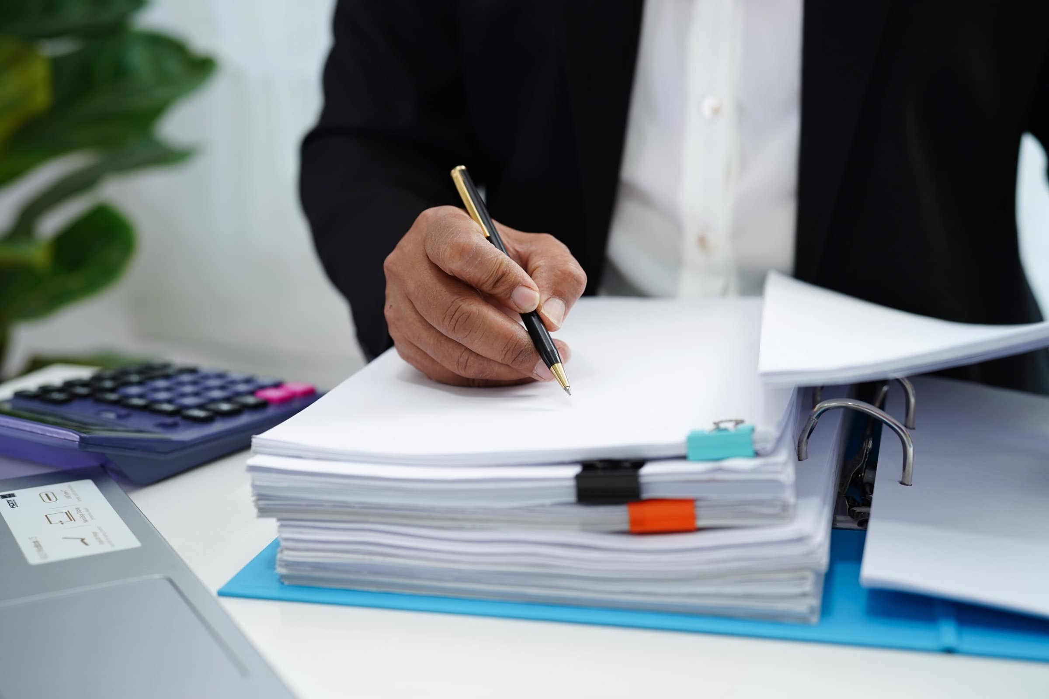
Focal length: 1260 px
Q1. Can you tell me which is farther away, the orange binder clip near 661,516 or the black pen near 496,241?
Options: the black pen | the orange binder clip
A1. the black pen

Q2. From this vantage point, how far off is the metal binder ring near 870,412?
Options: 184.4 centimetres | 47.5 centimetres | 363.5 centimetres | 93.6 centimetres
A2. 47.5 centimetres

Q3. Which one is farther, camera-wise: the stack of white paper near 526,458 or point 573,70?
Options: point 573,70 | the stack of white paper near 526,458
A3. point 573,70

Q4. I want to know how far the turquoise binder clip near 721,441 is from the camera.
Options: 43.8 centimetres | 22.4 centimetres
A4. 43.8 centimetres

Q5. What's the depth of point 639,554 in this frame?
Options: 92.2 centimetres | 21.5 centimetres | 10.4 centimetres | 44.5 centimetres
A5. 44.5 centimetres

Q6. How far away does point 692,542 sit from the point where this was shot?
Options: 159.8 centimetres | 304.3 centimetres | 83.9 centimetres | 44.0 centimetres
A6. 44.0 centimetres

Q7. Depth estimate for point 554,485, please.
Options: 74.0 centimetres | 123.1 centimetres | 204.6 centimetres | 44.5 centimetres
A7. 44.5 centimetres

